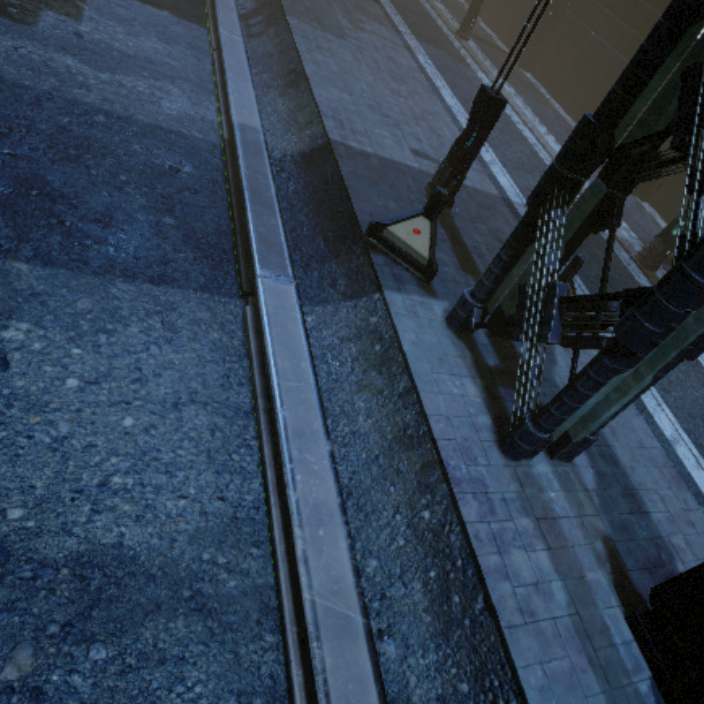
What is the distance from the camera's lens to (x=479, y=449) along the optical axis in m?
7.11

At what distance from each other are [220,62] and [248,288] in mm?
9062

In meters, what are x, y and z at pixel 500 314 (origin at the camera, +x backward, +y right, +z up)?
(-8.94, 2.63, 0.62)

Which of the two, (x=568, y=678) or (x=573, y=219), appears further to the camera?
(x=573, y=219)

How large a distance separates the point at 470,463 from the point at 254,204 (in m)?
6.12

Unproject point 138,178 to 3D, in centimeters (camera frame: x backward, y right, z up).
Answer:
(-1032, -387, 312)

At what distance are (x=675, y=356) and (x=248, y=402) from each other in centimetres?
569

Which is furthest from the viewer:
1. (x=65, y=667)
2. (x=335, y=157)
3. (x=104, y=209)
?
(x=335, y=157)

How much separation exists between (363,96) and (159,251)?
8.78 metres

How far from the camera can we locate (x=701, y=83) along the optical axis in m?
5.27

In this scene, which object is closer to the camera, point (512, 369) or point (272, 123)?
point (512, 369)

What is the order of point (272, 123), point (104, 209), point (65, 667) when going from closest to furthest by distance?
1. point (65, 667)
2. point (104, 209)
3. point (272, 123)

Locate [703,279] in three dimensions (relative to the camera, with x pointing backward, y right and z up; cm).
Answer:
(-494, 351, 72)

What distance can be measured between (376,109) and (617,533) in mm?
12480

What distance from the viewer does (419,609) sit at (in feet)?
19.3

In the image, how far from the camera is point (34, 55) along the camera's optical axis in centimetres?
1186

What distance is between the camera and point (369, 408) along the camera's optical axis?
7818mm

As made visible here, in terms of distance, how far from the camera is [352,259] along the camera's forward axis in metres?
9.86

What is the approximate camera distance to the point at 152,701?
4.74m

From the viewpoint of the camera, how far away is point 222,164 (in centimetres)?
1185

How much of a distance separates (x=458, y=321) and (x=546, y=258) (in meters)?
2.03

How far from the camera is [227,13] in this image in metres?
16.2

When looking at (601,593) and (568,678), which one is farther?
(601,593)
